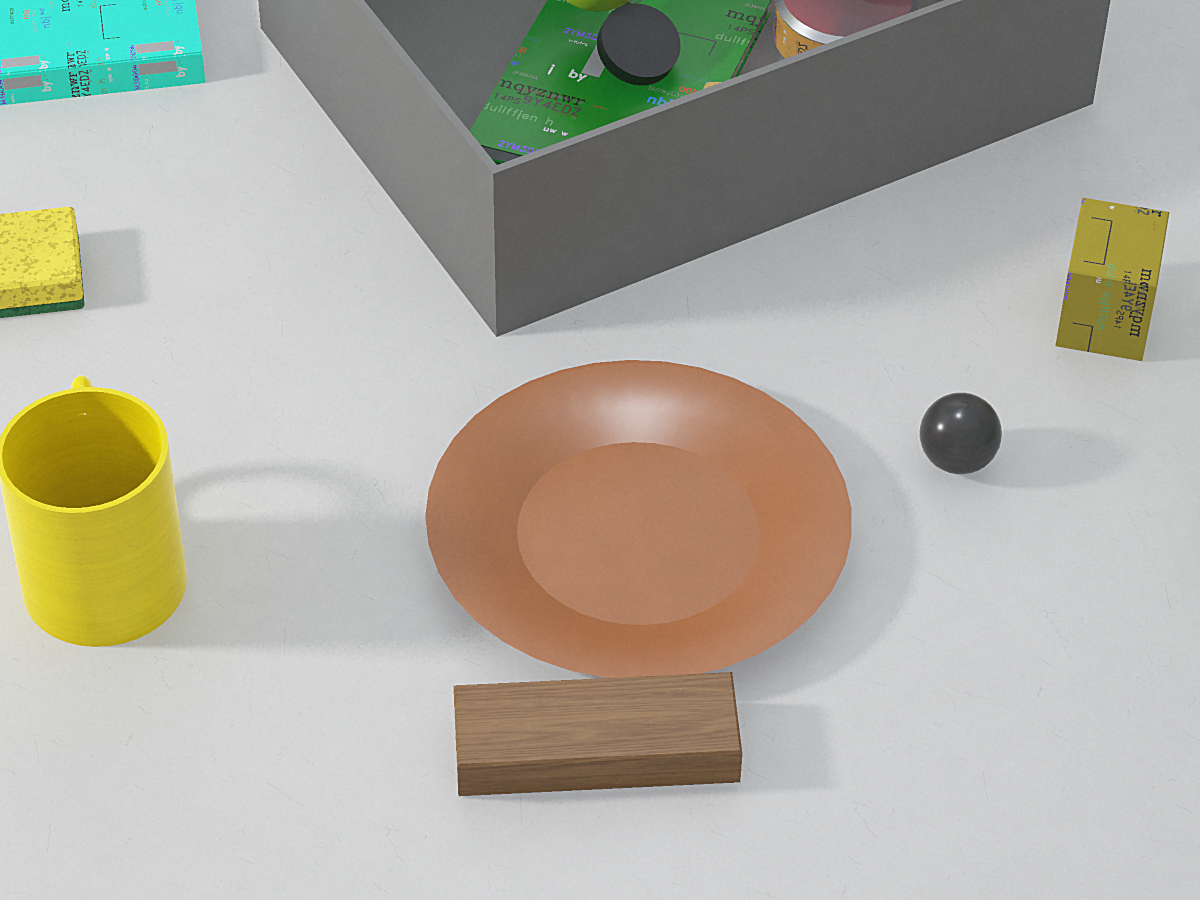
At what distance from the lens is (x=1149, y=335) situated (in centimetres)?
168.1

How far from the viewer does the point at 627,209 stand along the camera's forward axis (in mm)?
1660

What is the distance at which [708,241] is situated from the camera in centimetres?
171.3

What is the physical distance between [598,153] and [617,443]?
153 millimetres

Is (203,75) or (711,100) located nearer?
(711,100)

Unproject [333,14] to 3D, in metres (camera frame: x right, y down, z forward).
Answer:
(-0.150, -0.244, 1.720)

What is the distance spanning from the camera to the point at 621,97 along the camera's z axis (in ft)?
5.869

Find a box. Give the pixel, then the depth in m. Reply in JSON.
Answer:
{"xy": [1112, 279], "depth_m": 1.628}

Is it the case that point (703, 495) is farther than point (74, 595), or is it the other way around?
point (703, 495)

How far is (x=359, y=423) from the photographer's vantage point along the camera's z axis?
1630 mm

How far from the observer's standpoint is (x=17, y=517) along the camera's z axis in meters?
1.473

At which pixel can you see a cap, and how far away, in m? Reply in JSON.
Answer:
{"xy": [638, 44], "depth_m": 1.791}

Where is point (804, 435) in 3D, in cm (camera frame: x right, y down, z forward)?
(10.7, -0.8, 160.3)

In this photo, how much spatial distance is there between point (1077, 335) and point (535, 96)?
0.353m

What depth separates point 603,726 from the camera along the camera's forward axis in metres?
1.463

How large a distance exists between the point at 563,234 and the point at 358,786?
0.343 metres

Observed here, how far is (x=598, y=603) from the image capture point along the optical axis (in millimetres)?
1542

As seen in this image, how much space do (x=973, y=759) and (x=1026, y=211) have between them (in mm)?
394

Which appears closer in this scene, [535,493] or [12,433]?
[12,433]
